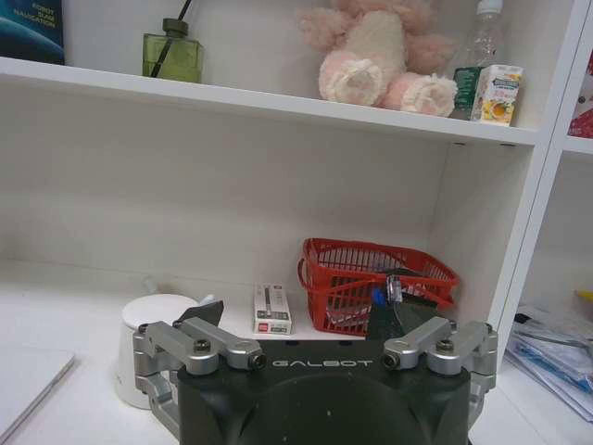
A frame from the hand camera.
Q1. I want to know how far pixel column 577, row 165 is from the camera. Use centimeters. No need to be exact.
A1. 68 cm

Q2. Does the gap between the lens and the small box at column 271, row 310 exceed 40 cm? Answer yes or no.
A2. yes

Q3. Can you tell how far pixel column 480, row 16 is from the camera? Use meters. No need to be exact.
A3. 0.50 m

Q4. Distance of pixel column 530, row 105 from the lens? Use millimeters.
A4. 453 mm

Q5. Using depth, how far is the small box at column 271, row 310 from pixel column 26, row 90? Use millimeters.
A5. 559 mm

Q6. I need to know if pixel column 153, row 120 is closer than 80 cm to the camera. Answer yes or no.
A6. yes

